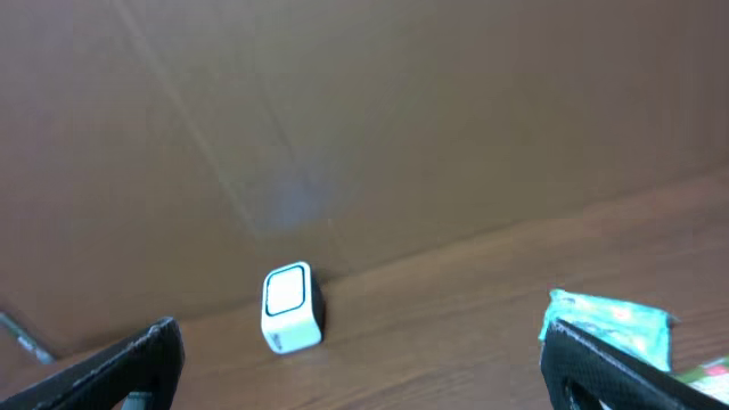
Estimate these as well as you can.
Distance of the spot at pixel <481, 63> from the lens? 53.0 centimetres
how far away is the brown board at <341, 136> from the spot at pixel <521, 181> 30.5 centimetres
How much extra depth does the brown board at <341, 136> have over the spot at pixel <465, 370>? 14.0 centimetres
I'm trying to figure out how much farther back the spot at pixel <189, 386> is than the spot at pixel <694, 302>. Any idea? 20.6 centimetres
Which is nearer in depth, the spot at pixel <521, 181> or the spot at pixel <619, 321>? the spot at pixel <619, 321>
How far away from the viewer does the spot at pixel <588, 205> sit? 62.1 centimetres
